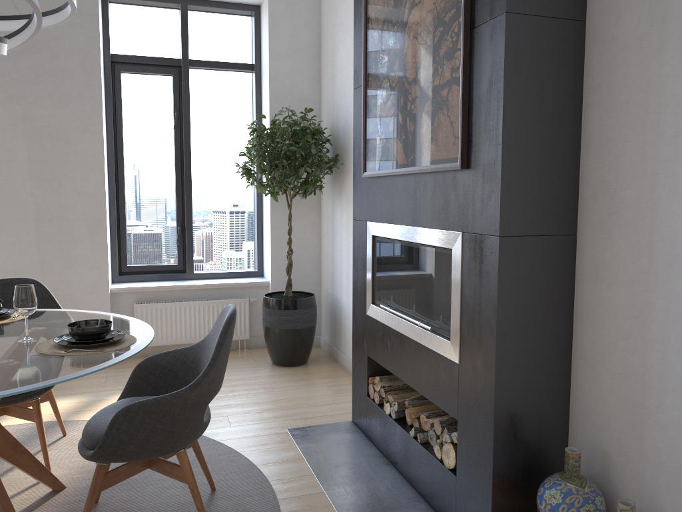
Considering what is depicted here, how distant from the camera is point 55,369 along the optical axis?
1934 millimetres

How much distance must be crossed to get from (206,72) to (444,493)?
412cm

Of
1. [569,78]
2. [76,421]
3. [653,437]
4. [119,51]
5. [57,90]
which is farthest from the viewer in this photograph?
[119,51]

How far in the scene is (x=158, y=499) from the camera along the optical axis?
2605 mm

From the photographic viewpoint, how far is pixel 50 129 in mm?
4452

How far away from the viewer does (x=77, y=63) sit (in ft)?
14.7

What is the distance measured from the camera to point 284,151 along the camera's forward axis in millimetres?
4281

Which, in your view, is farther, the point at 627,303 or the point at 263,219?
the point at 263,219

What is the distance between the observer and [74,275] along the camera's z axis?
4.60 meters

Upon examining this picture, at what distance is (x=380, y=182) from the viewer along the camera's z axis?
3.00 meters

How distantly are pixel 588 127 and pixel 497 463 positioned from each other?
1211 mm

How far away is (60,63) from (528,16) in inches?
147

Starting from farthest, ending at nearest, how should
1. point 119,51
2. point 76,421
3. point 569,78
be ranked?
point 119,51, point 76,421, point 569,78

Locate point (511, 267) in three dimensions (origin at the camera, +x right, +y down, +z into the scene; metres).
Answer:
(0.59, 0.04, 2.03)

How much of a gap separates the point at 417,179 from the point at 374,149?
1.64 feet

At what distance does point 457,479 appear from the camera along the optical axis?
2.33 metres

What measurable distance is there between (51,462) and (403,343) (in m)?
1.86

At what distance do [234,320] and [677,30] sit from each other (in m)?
1.75

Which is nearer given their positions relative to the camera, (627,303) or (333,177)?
(627,303)

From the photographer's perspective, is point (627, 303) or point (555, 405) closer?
point (627, 303)

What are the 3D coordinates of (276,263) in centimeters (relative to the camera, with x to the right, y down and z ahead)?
(-56, 6, 509)

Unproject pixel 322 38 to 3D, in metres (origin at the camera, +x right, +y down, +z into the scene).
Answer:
(-0.16, -1.84, 4.99)

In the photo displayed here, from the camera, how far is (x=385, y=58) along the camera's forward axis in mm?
2845
